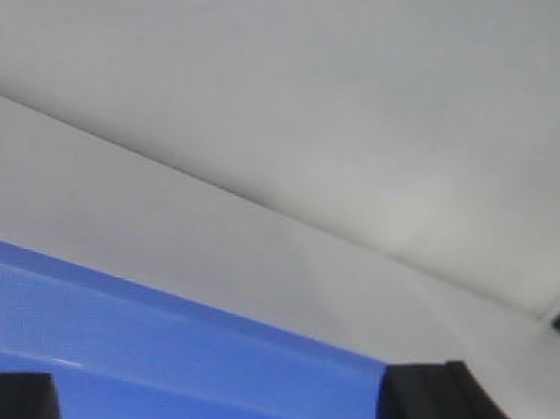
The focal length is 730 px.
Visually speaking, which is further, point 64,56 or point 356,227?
point 356,227

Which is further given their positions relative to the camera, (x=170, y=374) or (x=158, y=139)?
(x=158, y=139)

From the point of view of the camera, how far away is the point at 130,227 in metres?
0.375

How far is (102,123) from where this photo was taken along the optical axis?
0.443m

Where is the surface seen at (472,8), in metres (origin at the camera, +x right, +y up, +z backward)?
(0.118, 0.125, -0.471)

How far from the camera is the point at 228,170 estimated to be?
0.488 metres

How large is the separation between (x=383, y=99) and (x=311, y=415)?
0.787 ft

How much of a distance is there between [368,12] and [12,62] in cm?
21.2

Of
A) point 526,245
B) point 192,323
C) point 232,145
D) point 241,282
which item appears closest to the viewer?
point 192,323

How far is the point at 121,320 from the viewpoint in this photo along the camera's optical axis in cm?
27.1

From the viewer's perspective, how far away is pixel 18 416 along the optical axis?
0.091m

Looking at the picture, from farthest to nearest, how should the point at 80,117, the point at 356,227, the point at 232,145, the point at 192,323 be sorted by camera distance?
the point at 356,227, the point at 232,145, the point at 80,117, the point at 192,323

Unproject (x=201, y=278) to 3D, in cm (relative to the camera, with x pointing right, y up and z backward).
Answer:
(-4.0, -3.6, -37.5)

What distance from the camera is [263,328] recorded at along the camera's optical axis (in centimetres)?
31.0

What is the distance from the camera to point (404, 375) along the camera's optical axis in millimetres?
104

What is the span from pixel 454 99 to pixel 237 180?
0.513 ft

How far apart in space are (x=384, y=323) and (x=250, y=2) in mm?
214

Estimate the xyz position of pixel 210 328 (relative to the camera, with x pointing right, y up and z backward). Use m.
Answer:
(-0.028, -0.048, -0.290)

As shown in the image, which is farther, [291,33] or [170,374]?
[291,33]

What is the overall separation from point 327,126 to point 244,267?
0.128m

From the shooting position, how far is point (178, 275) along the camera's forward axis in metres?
0.364

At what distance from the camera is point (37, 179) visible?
0.359 metres

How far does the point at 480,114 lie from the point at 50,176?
30.2 centimetres
